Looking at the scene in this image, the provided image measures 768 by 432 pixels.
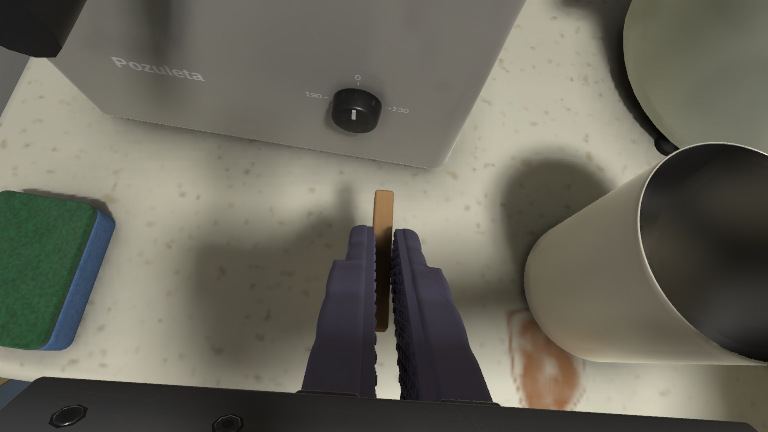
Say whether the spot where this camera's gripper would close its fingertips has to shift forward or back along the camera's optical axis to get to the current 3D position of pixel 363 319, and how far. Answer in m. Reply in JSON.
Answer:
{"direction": "back", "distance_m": 0.086}

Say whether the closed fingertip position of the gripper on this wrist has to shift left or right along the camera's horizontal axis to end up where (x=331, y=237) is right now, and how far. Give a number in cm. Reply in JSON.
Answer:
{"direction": "left", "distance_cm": 3.9}

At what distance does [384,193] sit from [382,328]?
0.227 ft

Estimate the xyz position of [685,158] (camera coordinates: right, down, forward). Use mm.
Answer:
(161, -31, 227)

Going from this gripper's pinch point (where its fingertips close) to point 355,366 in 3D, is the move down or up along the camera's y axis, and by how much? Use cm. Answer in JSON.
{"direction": "down", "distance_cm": 1.9}

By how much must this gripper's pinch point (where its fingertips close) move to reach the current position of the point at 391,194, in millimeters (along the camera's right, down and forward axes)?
(5, -28, 15)

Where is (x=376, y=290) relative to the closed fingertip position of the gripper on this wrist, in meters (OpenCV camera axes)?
(-0.003, 0.019, -0.005)

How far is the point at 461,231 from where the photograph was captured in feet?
1.079

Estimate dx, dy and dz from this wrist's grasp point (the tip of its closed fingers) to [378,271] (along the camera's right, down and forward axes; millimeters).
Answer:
(-2, 10, -2)

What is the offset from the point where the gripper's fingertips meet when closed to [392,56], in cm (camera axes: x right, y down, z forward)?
(0.5, -9.7, 0.4)

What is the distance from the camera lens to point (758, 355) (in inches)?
8.17

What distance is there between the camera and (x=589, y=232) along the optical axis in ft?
0.776

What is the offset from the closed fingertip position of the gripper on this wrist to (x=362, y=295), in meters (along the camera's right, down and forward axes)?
(-0.006, 0.008, -0.074)

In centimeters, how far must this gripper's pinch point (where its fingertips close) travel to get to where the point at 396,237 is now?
1.8

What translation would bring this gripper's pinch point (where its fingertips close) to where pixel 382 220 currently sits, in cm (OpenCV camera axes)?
(0.0, -1.4, 0.9)

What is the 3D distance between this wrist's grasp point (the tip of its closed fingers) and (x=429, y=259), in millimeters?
119

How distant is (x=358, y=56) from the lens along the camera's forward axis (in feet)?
0.707

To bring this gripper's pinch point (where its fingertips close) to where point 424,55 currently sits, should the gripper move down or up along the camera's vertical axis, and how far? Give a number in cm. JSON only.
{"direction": "up", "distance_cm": 9.6}
